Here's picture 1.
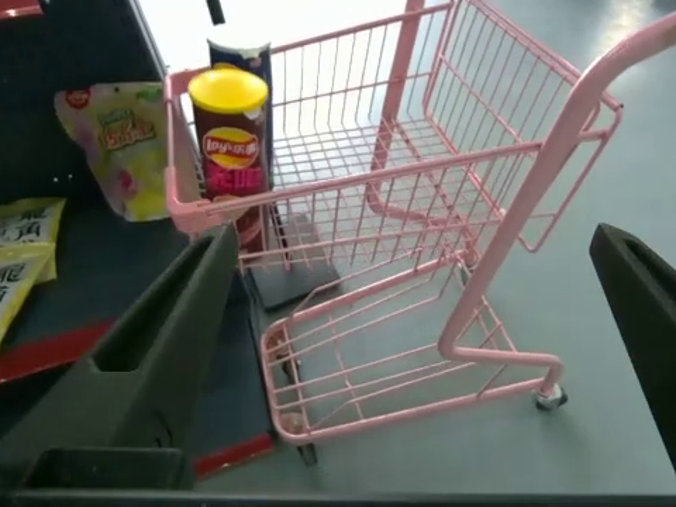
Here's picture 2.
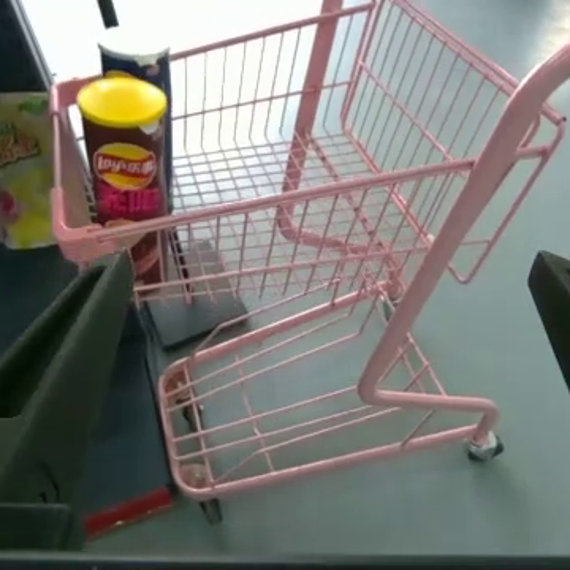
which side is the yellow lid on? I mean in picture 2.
left
